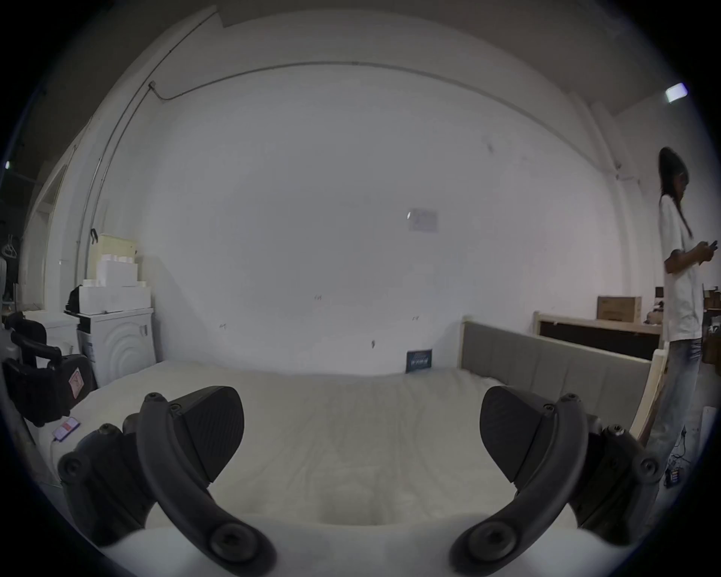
**Question:** Which is at a greater distance from the camera, pixel (213, 275) or pixel (487, 189)?
**Answer:** Looking at pixel (213, 275) and pixel (487, 189), the one further back is pixel (487, 189).

**Question:** does pixel (399, 355) sit further than 0.8 meters away from the lens
**Answer:** yep

**Question:** Could you estimate how far pixel (338, 276) is from the camera?
**Answer:** The z-distance from the camera to pixel (338, 276) is 1.27 meters.

**Question:** Report the point-to-point distance between pixel (213, 275) and pixel (338, 276).
**Answer:** The distance of pixel (213, 275) from pixel (338, 276) is about 0.84 meters.

**Question:** Is pixel (234, 204) less than 3 meters away from where the picture was taken?
**Answer:** yep

**Question:** Distance of pixel (298, 116) from the lens?
**Answer:** The camera sees pixel (298, 116) at a depth of 1.25 meters.

